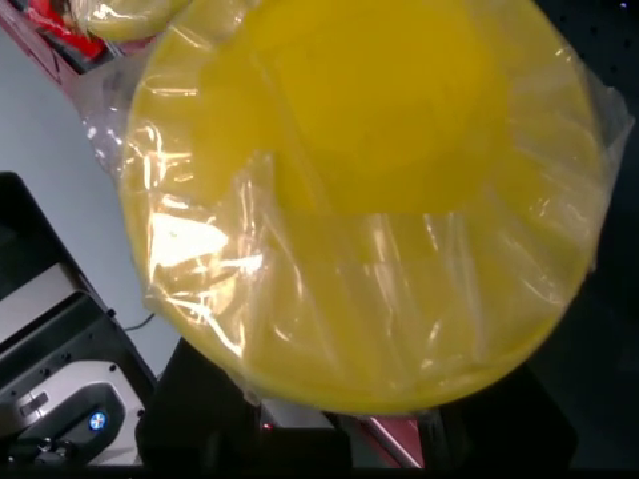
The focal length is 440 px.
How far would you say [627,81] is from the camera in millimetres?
359

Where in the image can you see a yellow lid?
(361, 186)

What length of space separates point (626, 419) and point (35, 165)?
1.96m

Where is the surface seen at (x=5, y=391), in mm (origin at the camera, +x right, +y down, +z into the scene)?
(-334, 162, 437)

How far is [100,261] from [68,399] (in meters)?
1.14

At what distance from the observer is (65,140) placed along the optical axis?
168.5 centimetres

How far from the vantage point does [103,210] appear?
59.97 inches

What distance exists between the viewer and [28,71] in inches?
74.35

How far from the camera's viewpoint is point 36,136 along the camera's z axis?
1717 mm

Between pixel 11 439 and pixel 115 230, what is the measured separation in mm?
1186

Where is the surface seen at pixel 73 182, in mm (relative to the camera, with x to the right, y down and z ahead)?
(-942, -218, 1597)

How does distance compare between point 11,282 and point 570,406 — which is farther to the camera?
point 11,282

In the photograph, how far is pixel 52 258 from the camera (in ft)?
1.61

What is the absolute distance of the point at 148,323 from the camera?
1314mm

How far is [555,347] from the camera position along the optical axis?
11.62 inches

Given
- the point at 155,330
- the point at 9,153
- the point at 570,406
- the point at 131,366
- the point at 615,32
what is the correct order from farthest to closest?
the point at 9,153 > the point at 155,330 > the point at 131,366 > the point at 615,32 > the point at 570,406

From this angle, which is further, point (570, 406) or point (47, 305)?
point (47, 305)

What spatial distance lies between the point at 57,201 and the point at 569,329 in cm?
173.5
